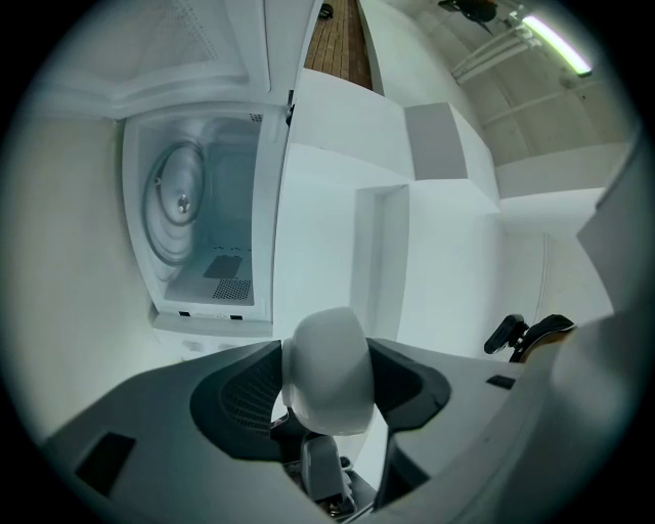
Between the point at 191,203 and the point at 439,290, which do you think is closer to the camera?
the point at 191,203

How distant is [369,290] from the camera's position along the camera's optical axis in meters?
0.68

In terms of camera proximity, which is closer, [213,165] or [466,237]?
[213,165]

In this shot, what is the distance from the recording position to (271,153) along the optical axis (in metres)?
0.15

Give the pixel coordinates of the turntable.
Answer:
(179, 205)

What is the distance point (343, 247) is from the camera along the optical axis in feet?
2.04

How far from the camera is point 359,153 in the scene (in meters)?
0.41

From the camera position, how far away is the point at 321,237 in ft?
1.93

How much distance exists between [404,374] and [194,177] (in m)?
0.45

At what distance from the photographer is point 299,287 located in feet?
1.88

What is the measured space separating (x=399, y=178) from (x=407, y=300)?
46.1 cm

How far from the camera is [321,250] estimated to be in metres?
0.59

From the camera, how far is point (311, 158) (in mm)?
412

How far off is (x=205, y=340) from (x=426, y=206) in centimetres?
80.6

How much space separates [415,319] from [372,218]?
47.9 cm

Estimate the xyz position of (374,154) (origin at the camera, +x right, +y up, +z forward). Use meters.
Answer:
(0.153, 0.348, 0.426)

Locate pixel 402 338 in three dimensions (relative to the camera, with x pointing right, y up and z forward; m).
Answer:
(0.317, -0.319, 0.565)

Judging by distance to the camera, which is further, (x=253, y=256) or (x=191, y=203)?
(x=191, y=203)
